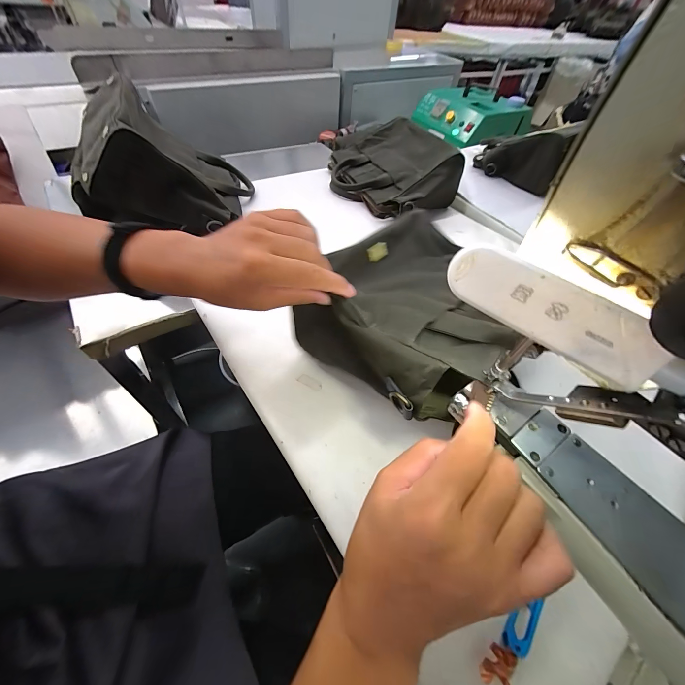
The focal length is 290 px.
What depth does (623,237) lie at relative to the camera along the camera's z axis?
0.099 m

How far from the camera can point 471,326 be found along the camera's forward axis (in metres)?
0.258

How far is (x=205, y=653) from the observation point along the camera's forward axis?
32.9 centimetres

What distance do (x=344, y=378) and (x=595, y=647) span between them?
0.314 metres

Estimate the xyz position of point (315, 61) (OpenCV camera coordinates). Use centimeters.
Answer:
(-9.7, -102.2, 107.2)

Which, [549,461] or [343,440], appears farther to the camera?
[343,440]

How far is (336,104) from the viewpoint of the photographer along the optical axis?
1078mm

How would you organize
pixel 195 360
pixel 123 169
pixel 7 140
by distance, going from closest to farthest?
1. pixel 123 169
2. pixel 7 140
3. pixel 195 360

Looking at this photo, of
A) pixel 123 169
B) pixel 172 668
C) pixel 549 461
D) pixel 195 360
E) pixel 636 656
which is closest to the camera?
pixel 549 461

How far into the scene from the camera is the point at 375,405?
1.153 feet

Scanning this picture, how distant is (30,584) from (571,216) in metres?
0.487

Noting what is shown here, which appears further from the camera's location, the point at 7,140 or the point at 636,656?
the point at 7,140

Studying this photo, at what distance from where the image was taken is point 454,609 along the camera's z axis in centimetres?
15.1

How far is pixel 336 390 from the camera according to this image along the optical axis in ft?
1.183

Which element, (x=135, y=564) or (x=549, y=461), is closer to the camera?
(x=549, y=461)

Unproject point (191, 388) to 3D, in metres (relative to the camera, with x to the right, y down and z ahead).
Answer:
(-0.577, 0.176, 1.129)

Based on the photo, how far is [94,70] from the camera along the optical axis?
2.519 feet

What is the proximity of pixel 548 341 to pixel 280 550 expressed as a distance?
3.248 feet

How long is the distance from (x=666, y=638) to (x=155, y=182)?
65.3 centimetres

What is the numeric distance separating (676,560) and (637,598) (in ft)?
0.100

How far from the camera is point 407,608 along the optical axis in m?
0.155

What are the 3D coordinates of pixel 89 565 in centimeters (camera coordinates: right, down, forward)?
(-26.1, 23.1, 30.5)

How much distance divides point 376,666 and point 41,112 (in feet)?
4.029
